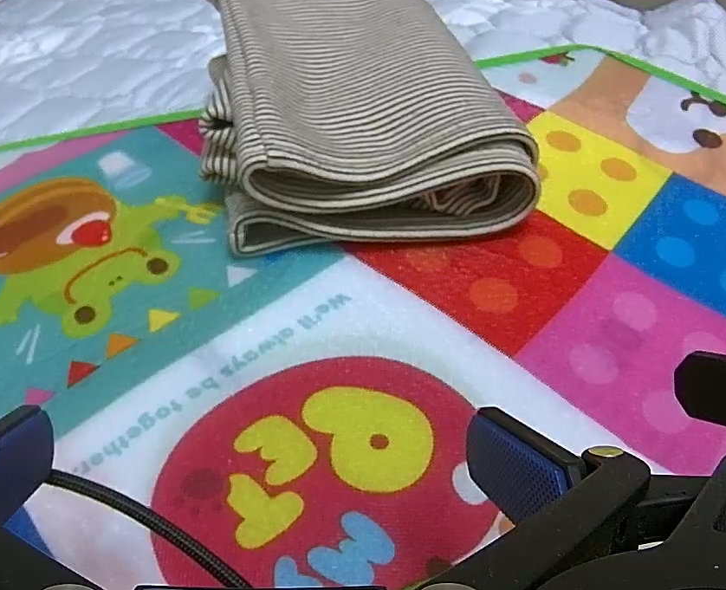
1. Hey, which is nearer the camera, the colourful play mat seen at (168, 359) or the grey striped garment seen at (363, 120)?
The colourful play mat
2. Depth difference? the surface at (257, 175) vs. the surface at (603, 525). Roughly is fine. Write numbers in words.
Twenty centimetres
3. Could you check which is nearer to the camera, the surface at (649, 42) or the surface at (163, 515)?
The surface at (163, 515)
4. What's the camera's distance to the surface at (93, 392)? Roughly is fine. Write numbers in words.
Twenty-five centimetres
5. the depth at the surface at (223, 280)? Roughly is fine. Write numbers in words.
Thirty-one centimetres
6. Let me know whether the surface at (592, 249) is farther from the camera than 19 centimetres.
Yes
7. distance from the grey striped garment seen at (363, 120) to the colourful play mat seen at (168, 359)? Roughly is fine. Write numbers in words.
Fifteen centimetres
